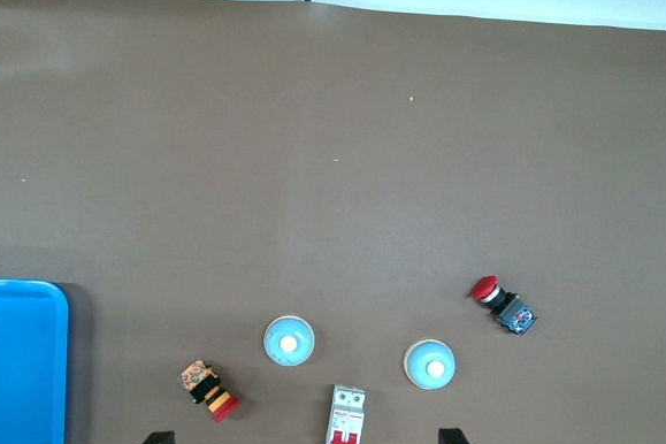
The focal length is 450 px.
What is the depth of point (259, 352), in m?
0.576
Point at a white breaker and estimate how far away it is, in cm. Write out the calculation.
Location: (347, 405)
Edge pixels: (330, 418), (362, 423)
Span in pixels = √((362 − 330)² + (423 − 418)²) = 32 px
Physical span ≈ 3.7 cm
Distance from the camera = focal length × physical span ÷ span in pixels = 450 × 3.7 ÷ 32 = 52.0 cm
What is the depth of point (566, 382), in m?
0.581
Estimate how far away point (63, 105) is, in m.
0.574
